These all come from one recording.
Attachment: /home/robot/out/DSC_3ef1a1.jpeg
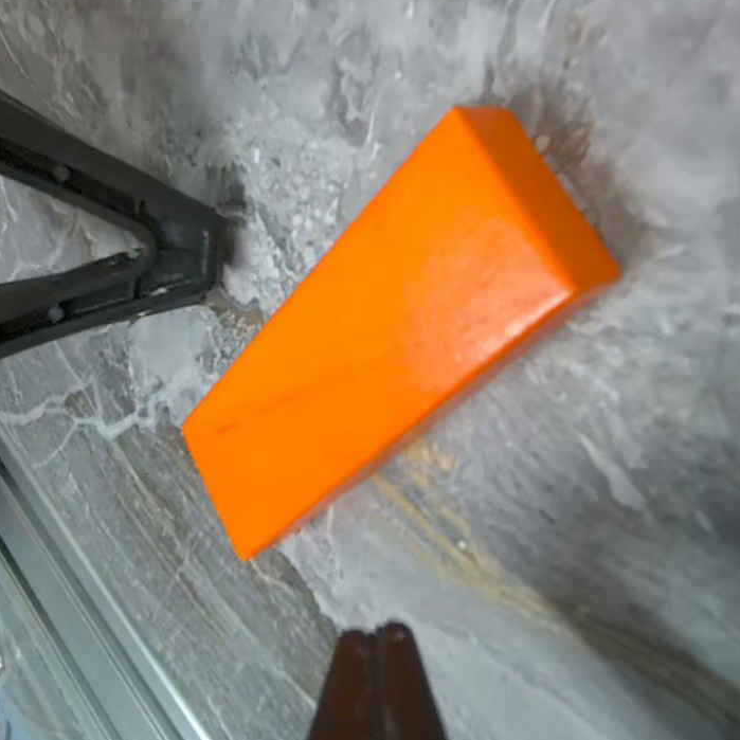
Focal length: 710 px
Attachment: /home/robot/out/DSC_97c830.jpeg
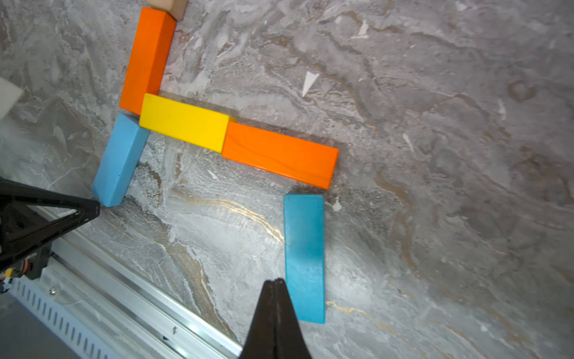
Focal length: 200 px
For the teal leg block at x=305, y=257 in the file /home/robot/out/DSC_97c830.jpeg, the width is 3.0 centimeters.
